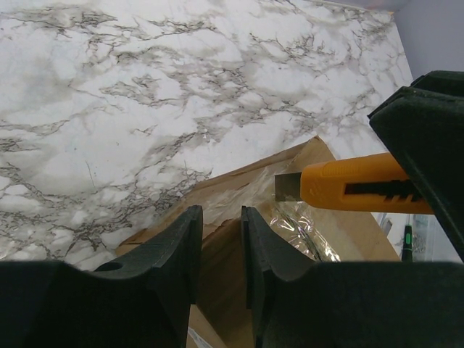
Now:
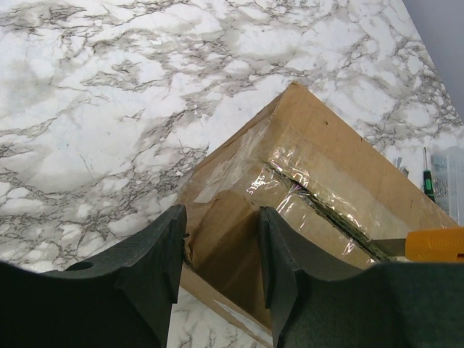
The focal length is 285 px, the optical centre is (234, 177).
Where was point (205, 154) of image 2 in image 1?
[207, 178]
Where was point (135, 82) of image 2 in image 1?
[152, 97]
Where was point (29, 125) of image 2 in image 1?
[41, 123]
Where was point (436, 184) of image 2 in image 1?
[414, 239]
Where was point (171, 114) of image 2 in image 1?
[181, 134]
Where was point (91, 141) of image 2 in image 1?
[99, 149]
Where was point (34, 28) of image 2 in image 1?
[64, 29]
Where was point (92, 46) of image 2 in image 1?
[117, 55]
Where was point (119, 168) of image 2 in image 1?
[121, 180]
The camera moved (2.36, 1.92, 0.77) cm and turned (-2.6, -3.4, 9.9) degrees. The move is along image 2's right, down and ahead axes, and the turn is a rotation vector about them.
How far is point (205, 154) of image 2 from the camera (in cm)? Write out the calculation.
Match in image 1: (207, 178)
Lens distortion: small
Without the rotation = (207, 178) rotated by (2.6, 3.4, -9.9) degrees = (223, 168)
Disparity in x = 223 - 205 = 18 px
Pixels from centre = 223 - 234 = -11 px
Depth = (focal length × move right - pixels from centre × move ahead) / disparity = (285 × 2.36 - (-11) × 0.77) / 18 = (672.6 - (-8.47)) / 18 = 681.07 / 18 = 37.8 cm
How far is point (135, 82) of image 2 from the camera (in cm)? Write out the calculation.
Match in image 1: (152, 97)
Lens distortion: small
Without the rotation = (152, 97) rotated by (2.6, 3.4, -9.9) degrees = (156, 98)
Disparity in x = 156 - 135 = 21 px
Pixels from centre = 156 - 234 = -78 px
Depth = (focal length × move right - pixels from centre × move ahead) / disparity = (285 × 2.36 - (-78) × 0.77) / 21 = (672.6 - (-60.06)) / 21 = 732.66 / 21 = 34.9 cm
